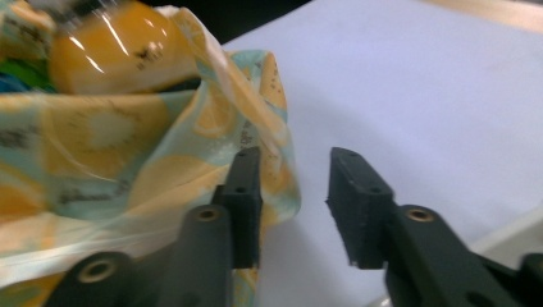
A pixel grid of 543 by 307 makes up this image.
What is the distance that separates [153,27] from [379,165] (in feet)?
0.53

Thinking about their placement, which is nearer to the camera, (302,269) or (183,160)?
(183,160)

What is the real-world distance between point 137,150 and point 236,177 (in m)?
0.04

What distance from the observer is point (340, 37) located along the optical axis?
32.0 centimetres

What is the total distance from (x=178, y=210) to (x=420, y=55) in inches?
10.57

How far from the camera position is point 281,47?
13.34 inches

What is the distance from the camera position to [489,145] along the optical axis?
0.605ft

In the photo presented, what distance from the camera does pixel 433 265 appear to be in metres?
0.05

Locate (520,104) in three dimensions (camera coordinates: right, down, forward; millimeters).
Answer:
(181, -35, 200)

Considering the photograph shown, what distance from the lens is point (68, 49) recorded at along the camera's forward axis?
3.97 inches

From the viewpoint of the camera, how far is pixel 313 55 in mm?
309

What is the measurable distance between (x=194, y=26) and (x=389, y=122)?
17.3 cm

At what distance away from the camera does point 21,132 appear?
0.07m

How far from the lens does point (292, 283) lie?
6.20 inches

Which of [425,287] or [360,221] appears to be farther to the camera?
[360,221]

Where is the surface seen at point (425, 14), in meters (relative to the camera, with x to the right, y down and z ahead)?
(0.174, -0.155, 0.310)

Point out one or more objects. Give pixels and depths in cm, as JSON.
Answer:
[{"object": "bag", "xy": [128, 154], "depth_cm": 9.1}]

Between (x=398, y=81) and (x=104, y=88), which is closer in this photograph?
(x=104, y=88)
